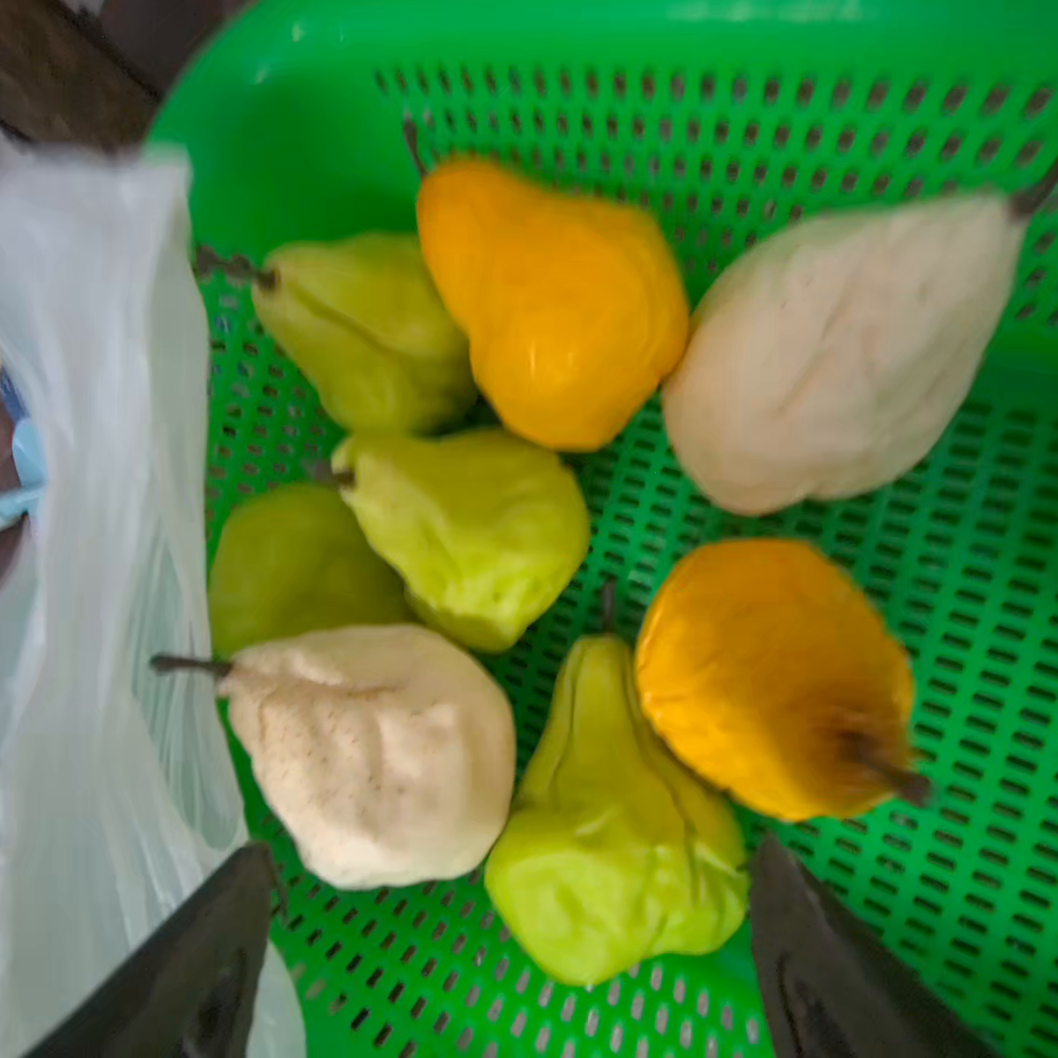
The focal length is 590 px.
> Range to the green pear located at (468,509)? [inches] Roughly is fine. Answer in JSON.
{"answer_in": 7}
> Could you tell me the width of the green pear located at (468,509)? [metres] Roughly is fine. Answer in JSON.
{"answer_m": 0.06}
